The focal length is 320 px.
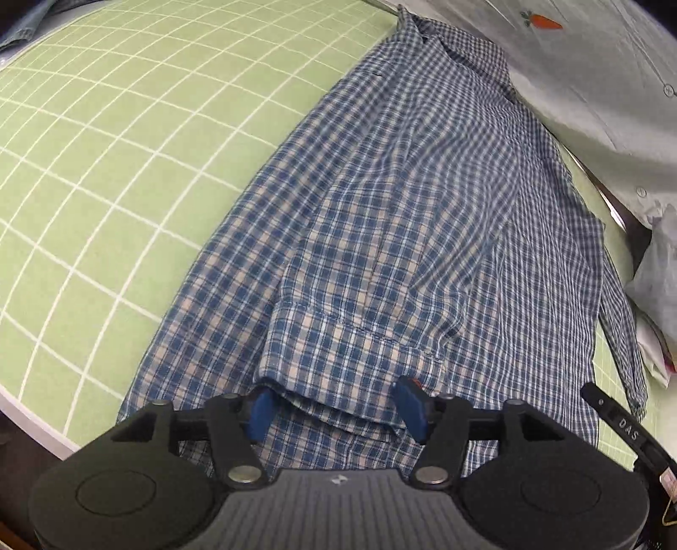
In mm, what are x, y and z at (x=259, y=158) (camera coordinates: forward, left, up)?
(192, 53, 101)

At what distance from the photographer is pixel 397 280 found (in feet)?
0.553

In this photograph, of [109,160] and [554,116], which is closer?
[109,160]

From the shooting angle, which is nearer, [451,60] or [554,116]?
[451,60]

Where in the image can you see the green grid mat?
[105, 139]

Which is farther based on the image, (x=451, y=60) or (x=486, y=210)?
(x=451, y=60)

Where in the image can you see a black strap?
[626, 427]

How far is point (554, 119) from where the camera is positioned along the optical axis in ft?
1.333

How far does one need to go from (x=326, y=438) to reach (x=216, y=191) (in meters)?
0.156

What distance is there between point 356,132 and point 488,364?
0.668 feet

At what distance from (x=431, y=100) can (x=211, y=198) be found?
0.211 metres

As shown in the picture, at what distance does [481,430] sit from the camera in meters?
0.089

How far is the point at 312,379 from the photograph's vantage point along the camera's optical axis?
0.464ft

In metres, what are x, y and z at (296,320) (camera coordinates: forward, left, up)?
(0.148, 0.019, -0.006)

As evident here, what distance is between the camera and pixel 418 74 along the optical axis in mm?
259

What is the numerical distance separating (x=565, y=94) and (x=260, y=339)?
64.9cm

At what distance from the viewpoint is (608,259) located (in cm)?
39.4

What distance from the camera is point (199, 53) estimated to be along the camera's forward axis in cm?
19.7

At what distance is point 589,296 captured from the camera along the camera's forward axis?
0.306m
